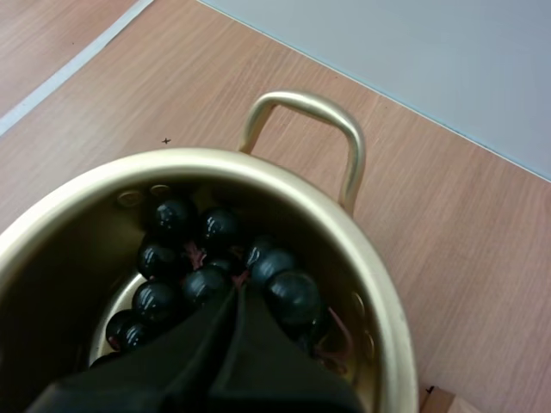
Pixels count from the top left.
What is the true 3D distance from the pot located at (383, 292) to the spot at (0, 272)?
~5.4 inches
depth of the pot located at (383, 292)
Maybe 4.3 inches.
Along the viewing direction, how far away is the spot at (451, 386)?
Depth: 6.6 inches.
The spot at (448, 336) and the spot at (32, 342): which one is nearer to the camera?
The spot at (32, 342) is nearer the lens.
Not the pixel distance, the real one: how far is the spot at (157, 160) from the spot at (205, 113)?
It comes to 4.4 inches.
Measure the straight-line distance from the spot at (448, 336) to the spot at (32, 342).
It comes to 7.8 inches.
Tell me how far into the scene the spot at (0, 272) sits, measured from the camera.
The camera is 4.8 inches from the spot at (0, 272).
